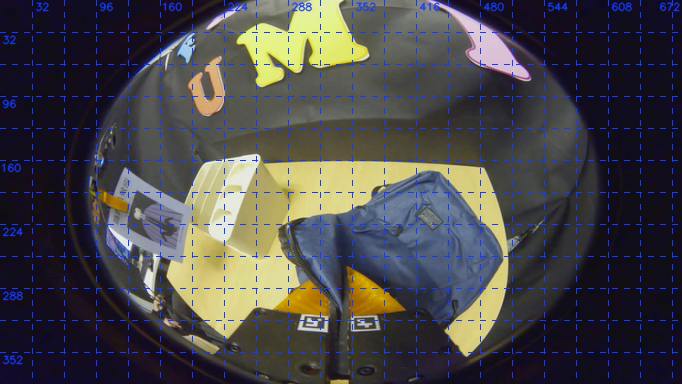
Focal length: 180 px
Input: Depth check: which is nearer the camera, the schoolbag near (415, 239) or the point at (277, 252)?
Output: the schoolbag near (415, 239)
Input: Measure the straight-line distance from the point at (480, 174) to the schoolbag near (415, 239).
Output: 11.7 inches
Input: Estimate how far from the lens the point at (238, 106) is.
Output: 17.3 inches
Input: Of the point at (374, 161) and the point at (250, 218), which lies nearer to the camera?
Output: the point at (250, 218)
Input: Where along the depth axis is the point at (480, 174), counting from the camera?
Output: 14.0 inches
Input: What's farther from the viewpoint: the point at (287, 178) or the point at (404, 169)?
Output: the point at (287, 178)
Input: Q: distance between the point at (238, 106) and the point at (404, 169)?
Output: 23.4 inches
